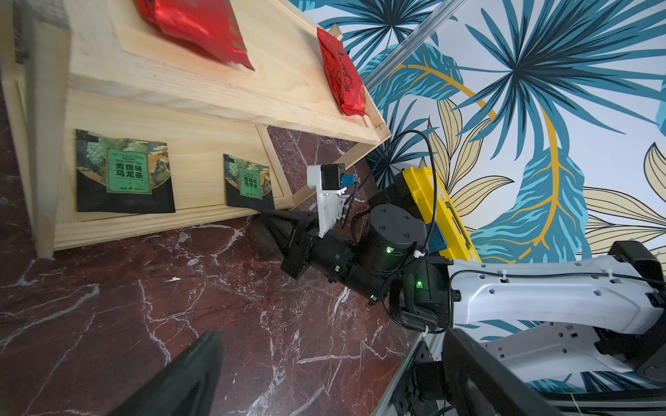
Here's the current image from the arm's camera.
How wide is the red tea bag located at x=343, y=77, for grasping purposes? Roughly is fine. 35 mm
